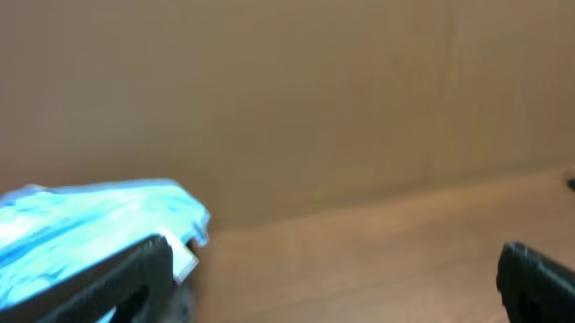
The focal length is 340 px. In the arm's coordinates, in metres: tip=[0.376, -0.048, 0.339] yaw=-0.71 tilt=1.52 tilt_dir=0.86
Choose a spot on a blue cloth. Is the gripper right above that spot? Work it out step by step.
Blue cloth: pixel (68, 226)
Going straight down, the gripper lands: below the picture
Gap right in the picture: about -0.259 m
Gap up in the picture: about 0.180 m
Picture right, in the arm's axes = (cos(yaw), sin(yaw)) = (cos(-0.71), sin(-0.71)) = (0.758, -0.652)
Picture up, in the arm's axes = (-sin(yaw), cos(yaw)) = (0.652, 0.758)
Move = gap right * picture right + gap up * picture up = -0.259 * (0.758, -0.652) + 0.180 * (0.652, 0.758) = (-0.079, 0.305) m
Goal = tip + move = (0.376, -0.048) + (-0.079, 0.305) = (0.297, 0.257) m
Distance to move = sqrt((-0.079)^2 + 0.305^2) = 0.315 m
Lined up (within 0.02 m)? 0.315 >= 0.02, so no
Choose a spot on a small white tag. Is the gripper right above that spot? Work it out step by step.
Small white tag: pixel (185, 261)
Going straight down, the gripper lands: below the picture
Gap right in the picture: about -0.145 m
Gap up in the picture: about 0.169 m
Picture right, in the arm's axes = (cos(yaw), sin(yaw)) = (cos(-0.71), sin(-0.71)) = (0.758, -0.652)
Picture up, in the arm's axes = (-sin(yaw), cos(yaw)) = (0.652, 0.758)
Move = gap right * picture right + gap up * picture up = -0.145 * (0.758, -0.652) + 0.169 * (0.652, 0.758) = (0.000, 0.223) m
Goal = tip + move = (0.376, -0.048) + (0.000, 0.223) = (0.376, 0.175) m
Distance to move = sqrt(0.000^2 + 0.223^2) = 0.223 m
Lined up (within 0.02 m)? 0.223 >= 0.02, so no
